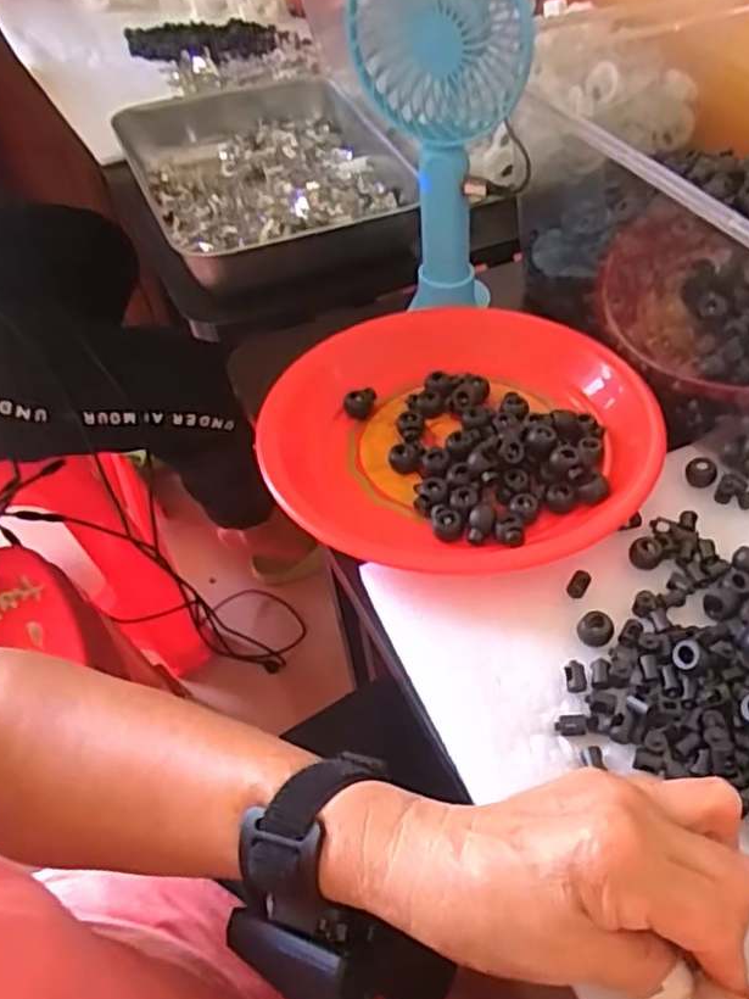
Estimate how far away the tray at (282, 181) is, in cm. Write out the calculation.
Endpoints: (131, 236), (387, 138)
Real size ≈ 22.9 cm
Size in the image = √((387 - 131)² + (236 - 138)²) = 274 px
Focal length ≈ 750 px
Distance = focal length × real size / size in the image = 750 × 22.9 / 274 = 62.7 cm
